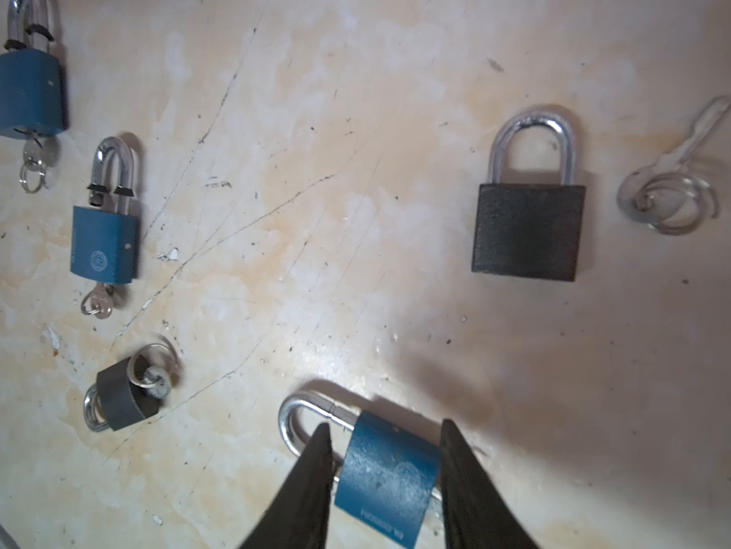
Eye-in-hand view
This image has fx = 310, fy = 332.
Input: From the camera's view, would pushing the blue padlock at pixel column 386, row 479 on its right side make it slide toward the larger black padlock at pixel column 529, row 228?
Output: No
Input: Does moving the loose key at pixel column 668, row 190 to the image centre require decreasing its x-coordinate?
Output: Yes
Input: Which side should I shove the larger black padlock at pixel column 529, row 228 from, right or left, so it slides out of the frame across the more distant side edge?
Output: Right
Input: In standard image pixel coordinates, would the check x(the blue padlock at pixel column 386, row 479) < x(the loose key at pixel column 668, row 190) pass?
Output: Yes
